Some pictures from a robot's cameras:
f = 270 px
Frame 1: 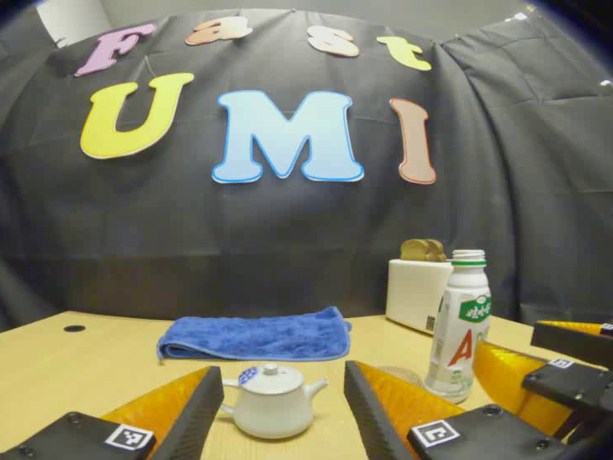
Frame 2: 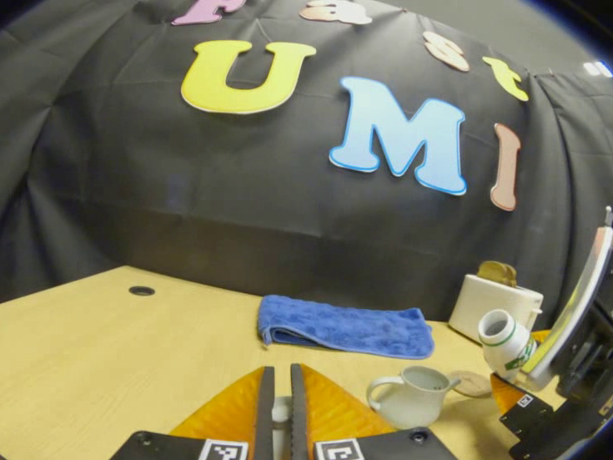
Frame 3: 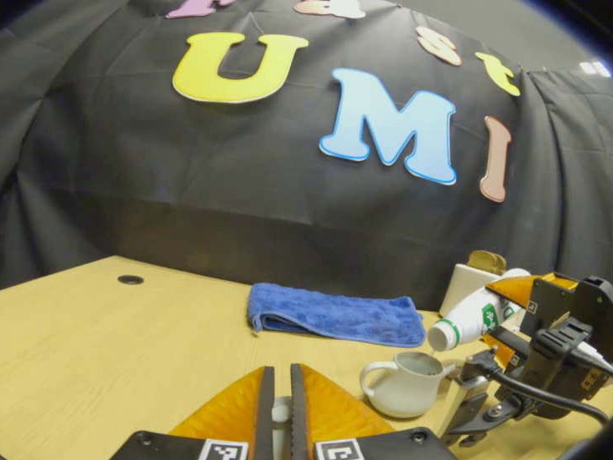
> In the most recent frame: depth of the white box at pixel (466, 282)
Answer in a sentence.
The white box at pixel (466, 282) sits about 637 mm away.
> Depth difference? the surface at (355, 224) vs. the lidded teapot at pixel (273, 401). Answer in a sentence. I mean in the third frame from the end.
The surface at (355, 224) sits 523 mm further back.
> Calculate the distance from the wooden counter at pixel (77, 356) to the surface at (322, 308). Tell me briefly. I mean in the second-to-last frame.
~490 mm
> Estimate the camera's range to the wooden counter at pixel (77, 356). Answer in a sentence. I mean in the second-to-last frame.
I'd say 207 mm.
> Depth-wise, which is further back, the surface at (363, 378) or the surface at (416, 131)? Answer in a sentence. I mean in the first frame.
The surface at (416, 131), it's more distant.
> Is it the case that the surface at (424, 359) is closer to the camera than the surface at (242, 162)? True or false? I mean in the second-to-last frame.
true
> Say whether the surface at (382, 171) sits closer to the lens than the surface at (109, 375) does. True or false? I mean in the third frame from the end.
false
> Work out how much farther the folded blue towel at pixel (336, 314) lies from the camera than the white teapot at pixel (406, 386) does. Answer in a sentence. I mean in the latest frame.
The folded blue towel at pixel (336, 314) sits 265 mm further back.
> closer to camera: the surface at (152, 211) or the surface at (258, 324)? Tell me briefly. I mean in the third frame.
The surface at (258, 324).
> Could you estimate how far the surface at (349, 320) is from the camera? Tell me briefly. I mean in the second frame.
Roughly 525 mm.
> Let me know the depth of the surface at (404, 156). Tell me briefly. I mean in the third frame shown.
Estimated at 681 mm.
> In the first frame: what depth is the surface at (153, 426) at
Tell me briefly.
Around 59 mm.
